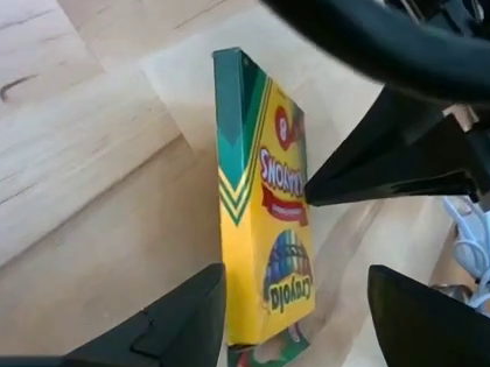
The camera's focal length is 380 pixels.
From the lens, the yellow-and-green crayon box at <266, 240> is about 12.9 cm away.
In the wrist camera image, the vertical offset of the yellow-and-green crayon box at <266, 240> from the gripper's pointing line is 0.3 cm up.
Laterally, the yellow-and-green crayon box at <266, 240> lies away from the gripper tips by 0.9 cm left.
